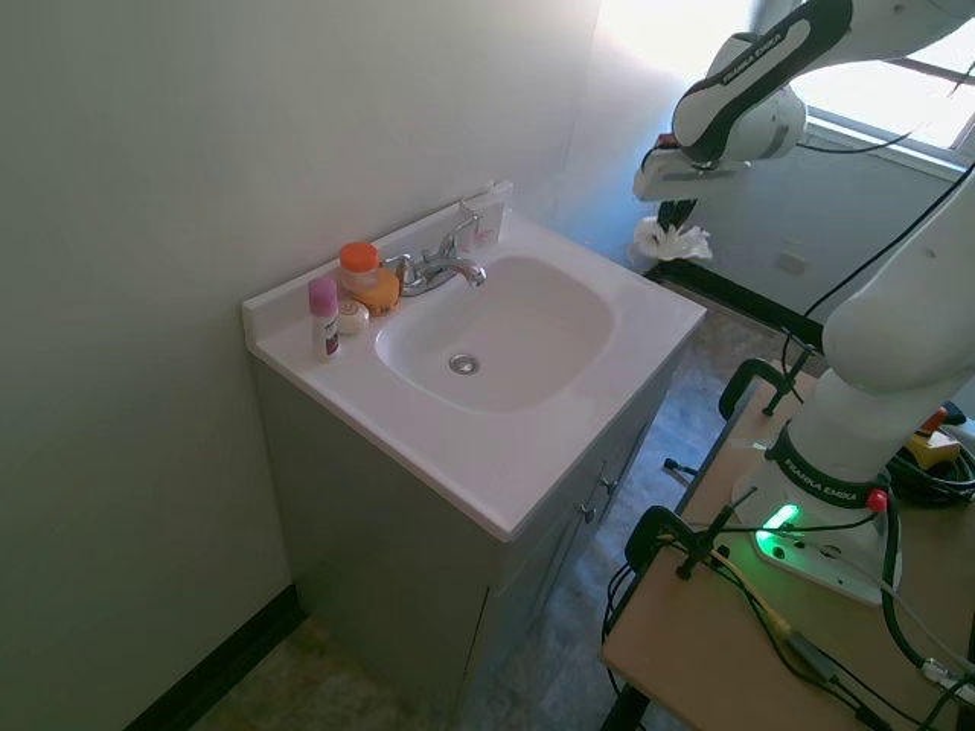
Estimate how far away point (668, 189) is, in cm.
95.8
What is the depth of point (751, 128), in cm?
76.5
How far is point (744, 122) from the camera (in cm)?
75.5
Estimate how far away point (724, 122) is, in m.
0.738
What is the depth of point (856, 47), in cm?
62.0
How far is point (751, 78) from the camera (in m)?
0.694
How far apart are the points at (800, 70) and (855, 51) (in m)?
0.052
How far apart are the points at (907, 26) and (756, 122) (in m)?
0.190
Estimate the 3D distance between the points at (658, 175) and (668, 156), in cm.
3.2
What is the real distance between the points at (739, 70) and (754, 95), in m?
0.037
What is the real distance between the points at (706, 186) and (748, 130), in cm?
21.7
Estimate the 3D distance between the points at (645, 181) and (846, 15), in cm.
35.6
